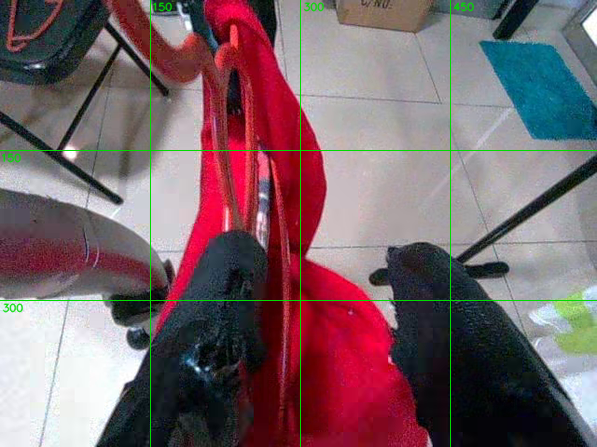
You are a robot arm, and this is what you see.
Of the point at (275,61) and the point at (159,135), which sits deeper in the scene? Looks like the point at (159,135).
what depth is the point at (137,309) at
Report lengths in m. The camera is 0.481 meters from the point at (137,309).
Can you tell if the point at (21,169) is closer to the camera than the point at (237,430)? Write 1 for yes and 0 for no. 0
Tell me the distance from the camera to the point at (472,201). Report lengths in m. It's 1.096 meters away.
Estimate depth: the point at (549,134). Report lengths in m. Close to 1.268 meters.
